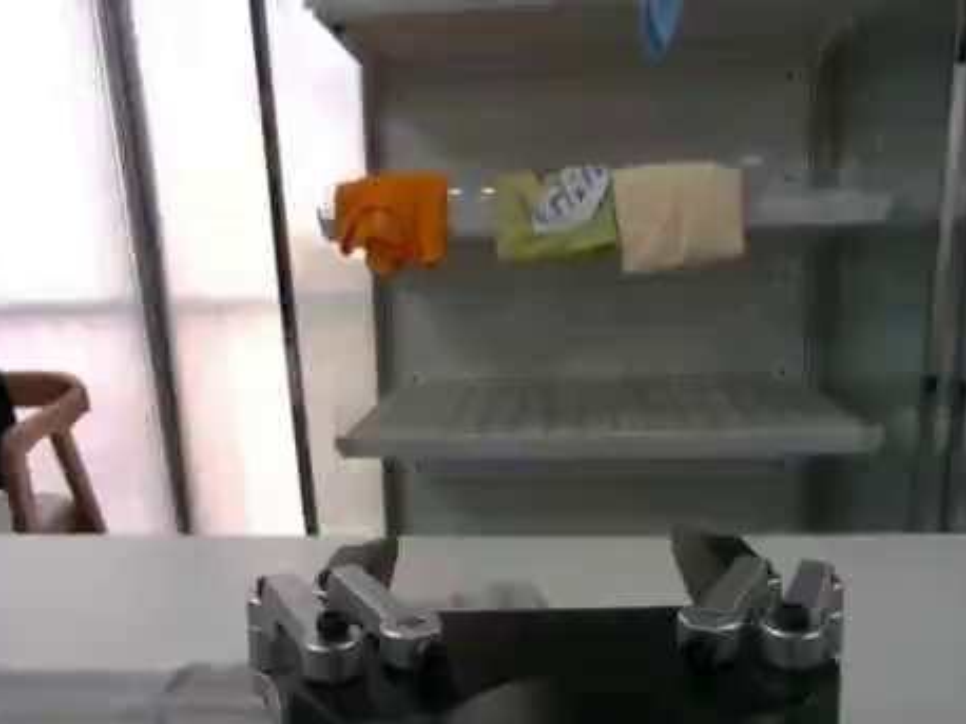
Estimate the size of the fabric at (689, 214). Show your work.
True size ≈ 18.4 cm
Opposite edges: (619, 222), (741, 209)
Size in pixels = √((741 − 619)² + (222 − 209)²) = 123 px
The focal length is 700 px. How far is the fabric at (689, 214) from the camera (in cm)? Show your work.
Distance from the camera = focal length × true size ÷ size in pixels = 700 × 18.4 ÷ 123 = 104.7 cm
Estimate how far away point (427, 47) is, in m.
1.28
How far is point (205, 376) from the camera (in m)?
1.86
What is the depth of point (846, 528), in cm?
141.9
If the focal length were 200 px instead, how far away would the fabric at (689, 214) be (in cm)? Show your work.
Distance from the camera = focal length × true size ÷ size in pixels = 200 × 18.4 ÷ 123 = 29.9 cm
